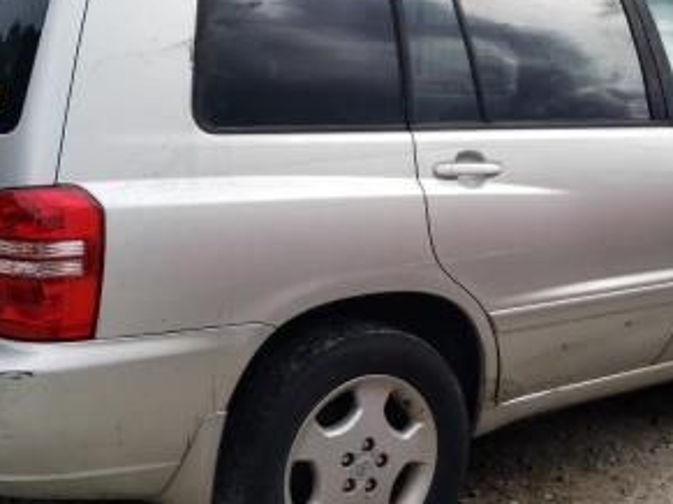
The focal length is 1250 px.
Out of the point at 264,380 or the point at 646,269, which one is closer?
the point at 264,380

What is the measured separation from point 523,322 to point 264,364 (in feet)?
2.72

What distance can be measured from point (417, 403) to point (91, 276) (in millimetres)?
1005

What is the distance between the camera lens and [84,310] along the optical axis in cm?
279

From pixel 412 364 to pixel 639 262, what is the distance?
3.00 feet

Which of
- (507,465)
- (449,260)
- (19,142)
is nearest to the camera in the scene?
(19,142)

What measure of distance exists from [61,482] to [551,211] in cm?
152

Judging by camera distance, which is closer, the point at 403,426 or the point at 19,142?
the point at 19,142

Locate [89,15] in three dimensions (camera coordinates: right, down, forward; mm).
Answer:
(-562, -540, 2895)

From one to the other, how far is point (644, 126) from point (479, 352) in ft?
3.04

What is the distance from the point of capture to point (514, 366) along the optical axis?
11.7ft

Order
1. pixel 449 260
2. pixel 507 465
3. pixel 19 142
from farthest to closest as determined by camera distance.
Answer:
pixel 507 465 > pixel 449 260 > pixel 19 142

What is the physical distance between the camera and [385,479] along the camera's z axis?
10.9 feet

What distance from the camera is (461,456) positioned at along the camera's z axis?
346 cm

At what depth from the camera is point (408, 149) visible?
10.8 feet

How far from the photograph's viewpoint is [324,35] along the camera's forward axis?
128 inches

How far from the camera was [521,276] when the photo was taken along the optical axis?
3479mm

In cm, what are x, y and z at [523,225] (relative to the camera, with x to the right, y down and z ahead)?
(52, -7, 346)

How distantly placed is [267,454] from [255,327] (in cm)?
32

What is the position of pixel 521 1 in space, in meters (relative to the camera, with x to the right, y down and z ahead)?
(0.55, -0.74, 3.66)

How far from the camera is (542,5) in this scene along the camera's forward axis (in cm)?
371

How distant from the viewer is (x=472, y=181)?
3.37 metres
